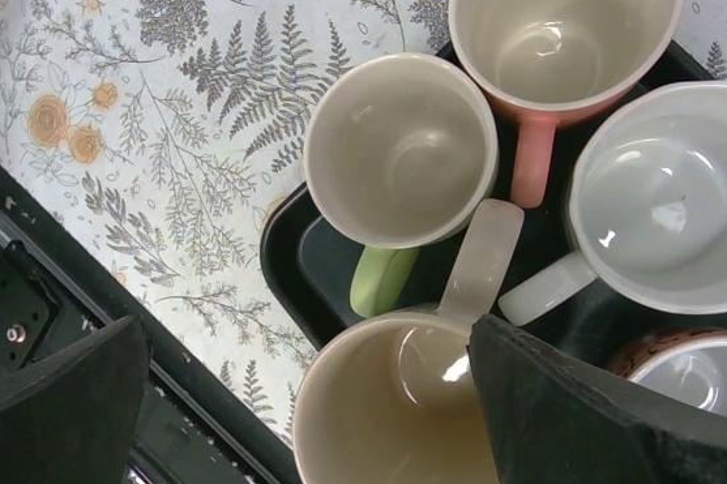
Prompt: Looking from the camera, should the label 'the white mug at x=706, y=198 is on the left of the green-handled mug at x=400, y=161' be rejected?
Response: Yes

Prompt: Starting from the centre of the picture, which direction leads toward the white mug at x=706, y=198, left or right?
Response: Right

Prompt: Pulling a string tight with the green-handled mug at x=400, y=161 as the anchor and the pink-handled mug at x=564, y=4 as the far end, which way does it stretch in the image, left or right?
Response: Right

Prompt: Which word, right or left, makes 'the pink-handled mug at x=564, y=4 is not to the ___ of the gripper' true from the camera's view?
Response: Left

